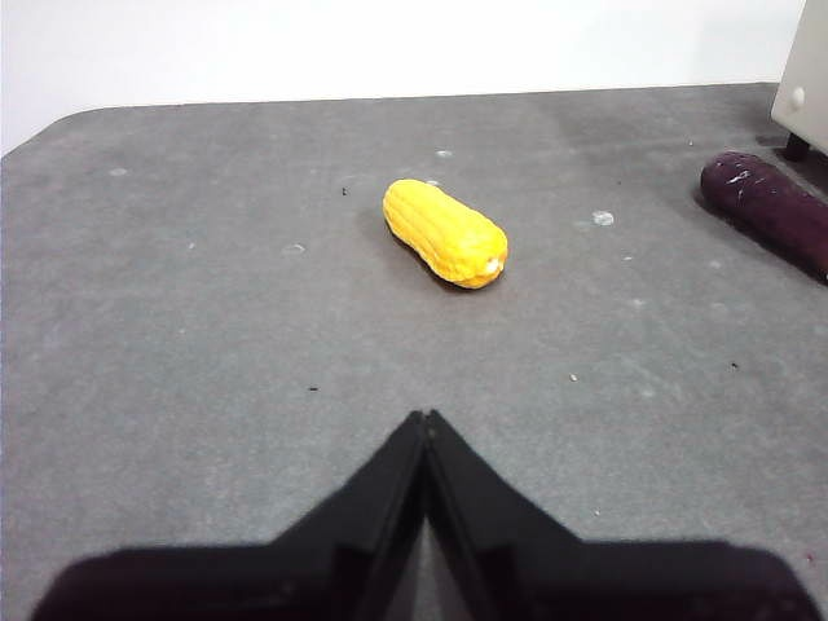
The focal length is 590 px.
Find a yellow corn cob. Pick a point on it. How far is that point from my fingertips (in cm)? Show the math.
Where the fingertips would meet: at (428, 452), depth ≈ 12.3 cm
Yellow corn cob: at (461, 245), depth ≈ 34.9 cm
Ahead = object depth - fingertip depth = 34.9 - 12.3 = 22.6 cm
Right of the fingertips ≈ 2.1 cm
Down from the fingertips ≈ -6.9 cm
Distance = sqrt(ahead^2 + right^2 + down^2) = sqrt(22.6^2 + 2.1^2 + (-6.9)^2) = 23.7 cm
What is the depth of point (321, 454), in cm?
26.4
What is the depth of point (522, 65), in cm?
71.5
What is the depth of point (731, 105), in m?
0.662
